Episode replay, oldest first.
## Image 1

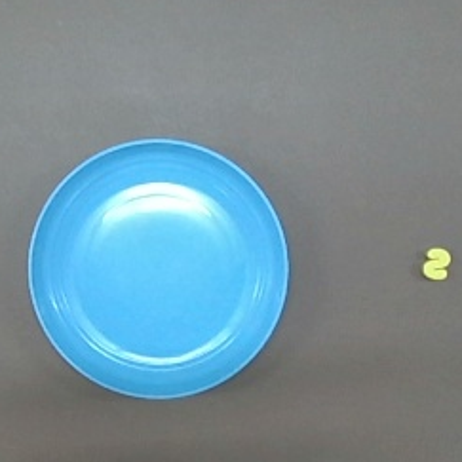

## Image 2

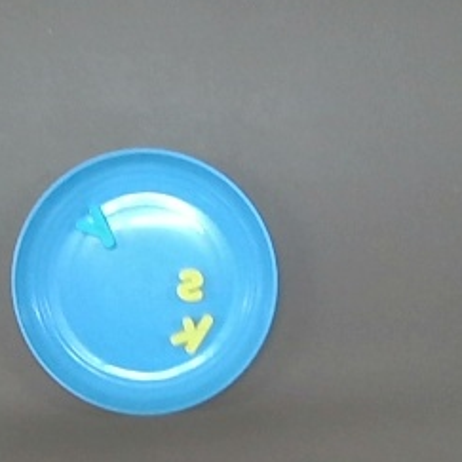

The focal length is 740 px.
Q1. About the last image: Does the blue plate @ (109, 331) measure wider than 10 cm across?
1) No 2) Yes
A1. 2

